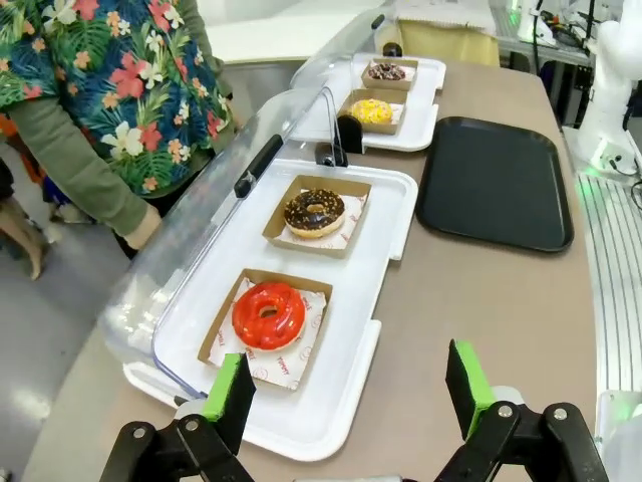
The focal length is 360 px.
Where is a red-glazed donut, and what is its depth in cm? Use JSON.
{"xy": [268, 315], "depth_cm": 43.6}
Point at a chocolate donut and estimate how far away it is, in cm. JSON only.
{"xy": [315, 213], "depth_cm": 53.5}
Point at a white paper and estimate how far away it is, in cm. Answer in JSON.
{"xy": [279, 367], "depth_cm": 41.7}
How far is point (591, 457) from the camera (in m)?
0.066
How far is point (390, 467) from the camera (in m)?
0.330
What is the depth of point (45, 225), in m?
1.992
